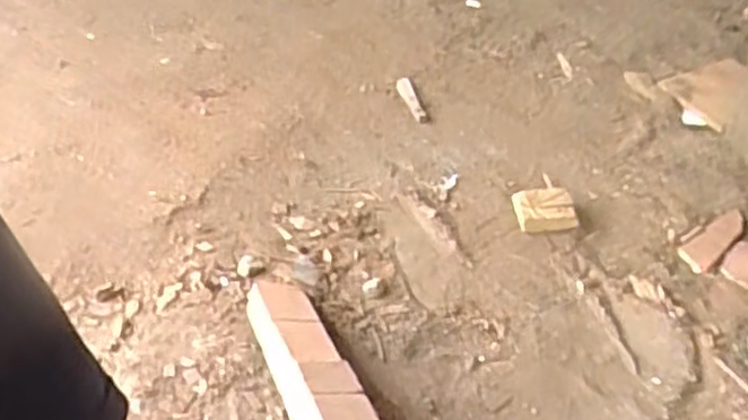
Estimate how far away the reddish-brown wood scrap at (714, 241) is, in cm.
83.6
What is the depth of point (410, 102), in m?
1.044
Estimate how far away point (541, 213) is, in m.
0.852
